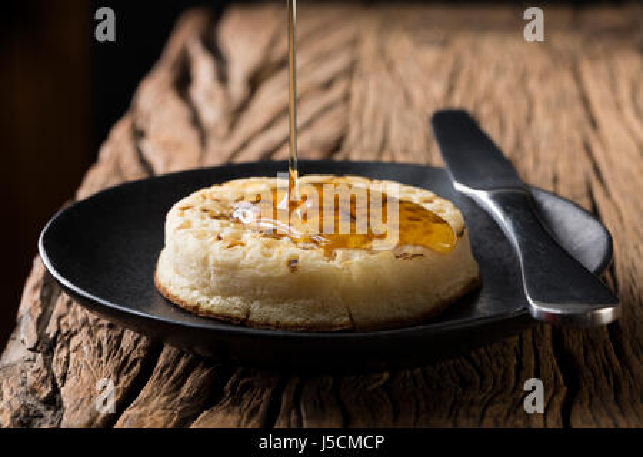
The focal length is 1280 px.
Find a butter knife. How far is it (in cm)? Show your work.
Pixel: (523, 227)
Edges: (437, 113), (592, 324)
Apparent size = √((592 - 437)² + (324 - 113)²) = 262 px
True size ≈ 8.2 cm
Depth = focal length × true size / apparent size = 1280 × 8.2 / 262 = 40.1 cm
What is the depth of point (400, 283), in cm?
38.4
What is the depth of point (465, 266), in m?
0.407
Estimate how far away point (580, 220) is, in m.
0.431
